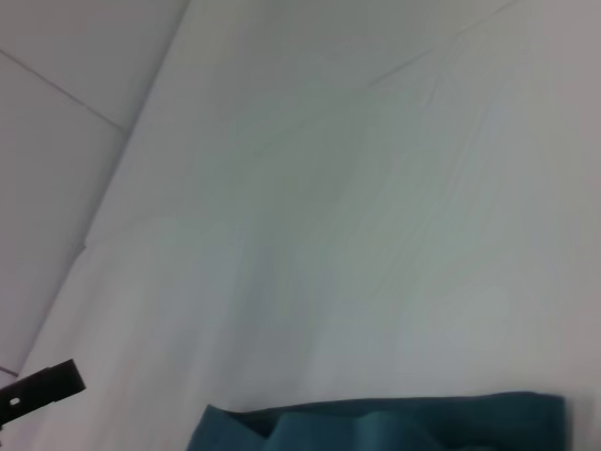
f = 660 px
Please tell me the depth of the surface at (429, 240) as seen from the camera. [mm]
350 millimeters.
Please tell me the depth of the surface at (197, 261) as seen from the camera. [mm]
576 millimeters.
Please tell me the depth of the surface at (358, 404) as seen from the camera. [mm]
323 millimeters.
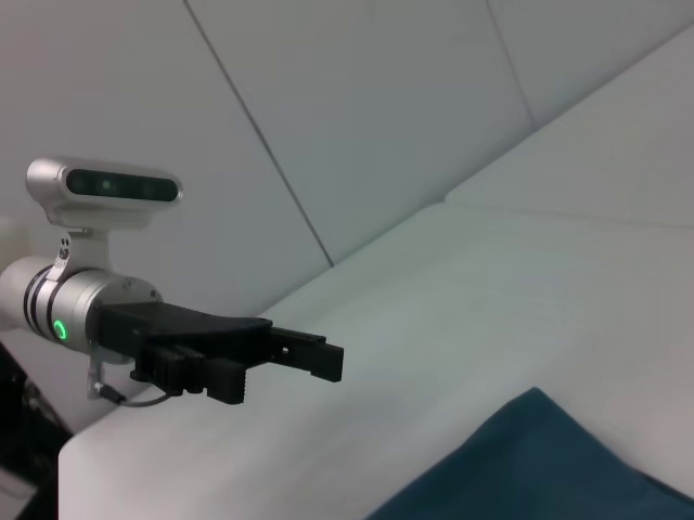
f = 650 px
Please tell me the depth of the surface at (215, 160) as seen from the camera. [mm]
828 millimeters.
Please tell me the depth of the surface at (209, 476) as seen from the camera. [mm]
580 millimeters.
Please tell me the depth of the surface at (309, 315) as seen from the camera. [mm]
799 millimeters.
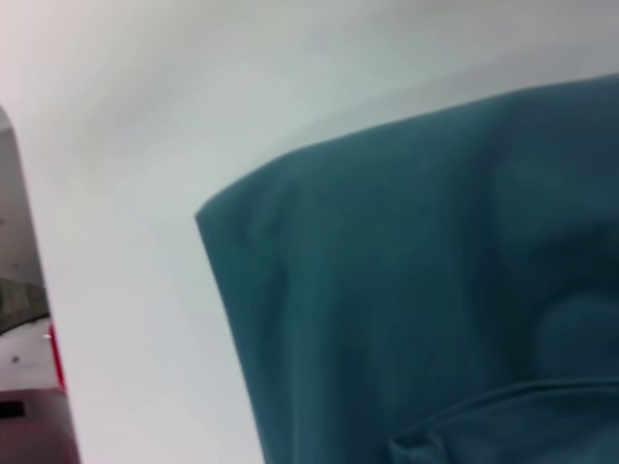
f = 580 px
Please tell me the depth of the surface at (97, 436) as seen from the camera. [mm]
244 millimeters.
Please tell me the depth of the surface at (141, 72) as seen from the camera. [mm]
277 millimeters.
Please tell me the depth of the surface at (17, 228) as seen from the camera. [mm]
831 millimeters.
